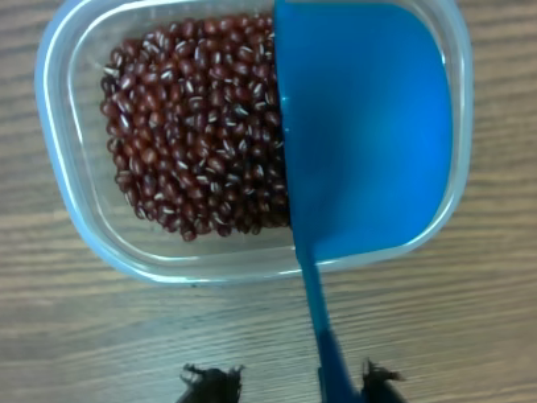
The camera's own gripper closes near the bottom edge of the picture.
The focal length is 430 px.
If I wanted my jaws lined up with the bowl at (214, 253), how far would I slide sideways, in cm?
About 4.2 centimeters to the left, I think.

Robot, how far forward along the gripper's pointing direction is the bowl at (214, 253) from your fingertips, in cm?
Approx. 10.6 centimeters.

